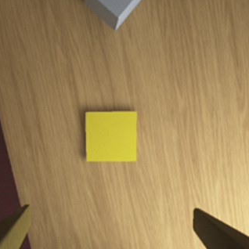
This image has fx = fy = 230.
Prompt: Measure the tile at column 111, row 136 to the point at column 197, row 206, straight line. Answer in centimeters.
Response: 18.1 centimeters.

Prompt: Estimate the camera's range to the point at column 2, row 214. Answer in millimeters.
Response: 1264 millimeters.

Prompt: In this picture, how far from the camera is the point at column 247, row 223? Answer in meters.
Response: 0.415 meters.

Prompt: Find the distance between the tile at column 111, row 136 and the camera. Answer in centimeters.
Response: 36.3 centimeters.

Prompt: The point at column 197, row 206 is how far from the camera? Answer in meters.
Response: 0.402 meters.

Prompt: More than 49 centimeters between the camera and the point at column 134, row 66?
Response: No.

